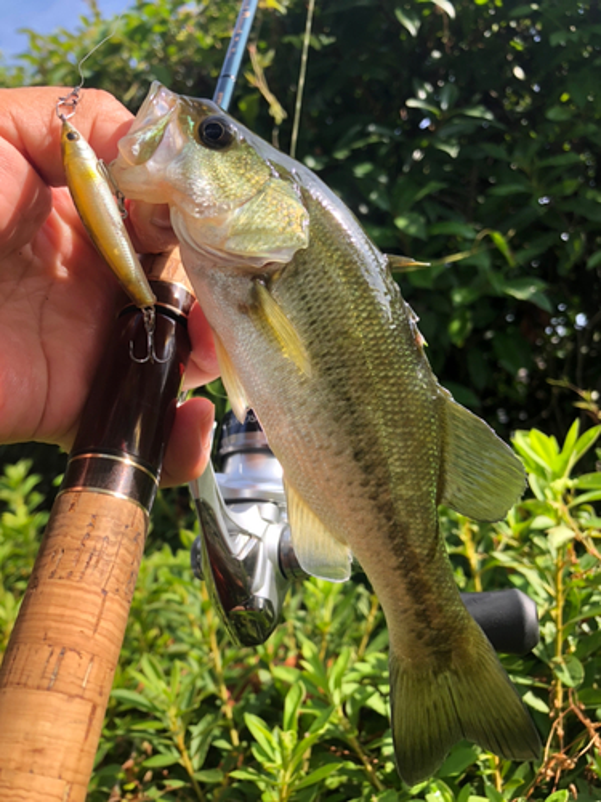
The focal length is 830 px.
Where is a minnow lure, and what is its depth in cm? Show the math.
Position in the image: (103, 214)
Opposite edges: (61, 116), (143, 308)
Apparent size = sqrt((143 - 61)^2 + (308 - 116)^2) = 209 px
Real size: about 4.8 cm
Depth = focal length * real size / apparent size = 830 * 4.8 / 209 = 19.1 cm
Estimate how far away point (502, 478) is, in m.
0.205
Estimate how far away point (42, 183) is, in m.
0.225
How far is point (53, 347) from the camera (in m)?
0.234
